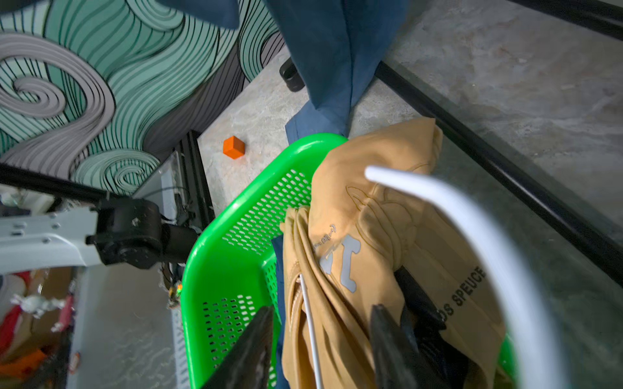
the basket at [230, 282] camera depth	30.3 centimeters.
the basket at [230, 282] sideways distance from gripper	Left by 12.2 centimeters.
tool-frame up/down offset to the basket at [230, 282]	Down by 15.2 centimeters.
